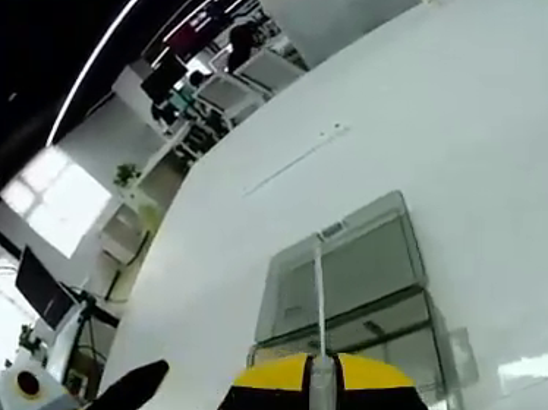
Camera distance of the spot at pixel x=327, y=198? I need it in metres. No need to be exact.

About 0.42 m

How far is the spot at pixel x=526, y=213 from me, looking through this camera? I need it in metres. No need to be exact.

About 0.19 m

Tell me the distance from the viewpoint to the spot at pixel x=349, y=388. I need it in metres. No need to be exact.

About 0.08 m

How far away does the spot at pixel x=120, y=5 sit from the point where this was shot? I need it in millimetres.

About 2984 mm

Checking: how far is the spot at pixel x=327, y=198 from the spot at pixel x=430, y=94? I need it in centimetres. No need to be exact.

About 23 cm

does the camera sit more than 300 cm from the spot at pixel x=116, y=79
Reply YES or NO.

YES

